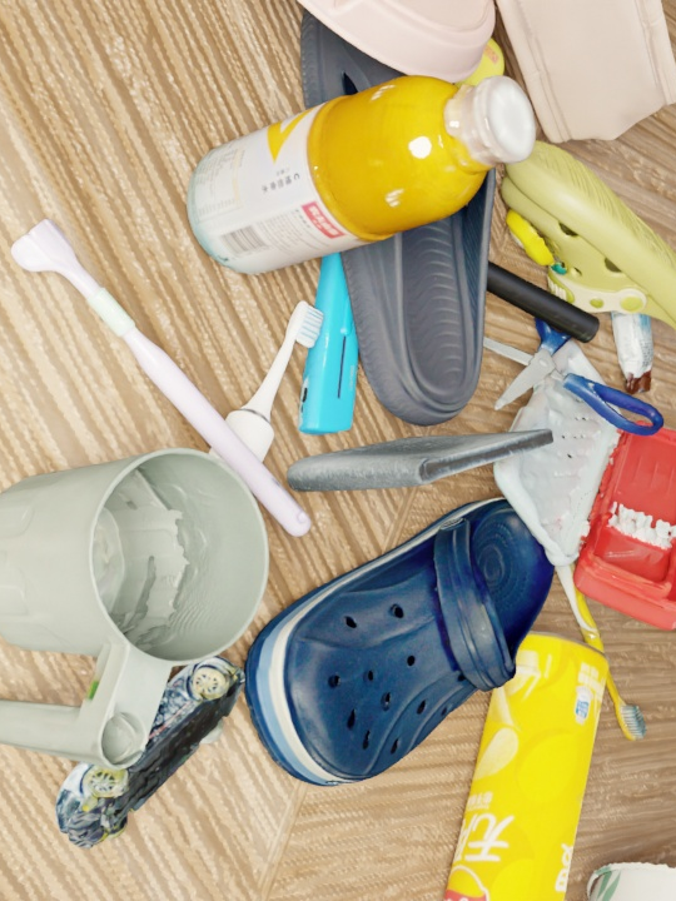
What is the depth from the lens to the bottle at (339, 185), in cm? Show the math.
Edges: (190, 227), (534, 113)
Actual size across the view ≈ 17.0 cm
Apparent size = √((534 - 190)² + (227 - 113)²) = 362 px
Focal length ≈ 1150 px
Distance = focal length · actual size / apparent size = 1150 · 17.0 / 362 = 54.0 cm
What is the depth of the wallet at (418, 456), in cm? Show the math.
Edges: (291, 466), (551, 443)
Actual size across the view ≈ 14.3 cm
Apparent size = √((551 - 291)² + (466 - 443)²) = 261 px
Distance = focal length · actual size / apparent size = 1150 · 14.3 / 261 = 63.0 cm
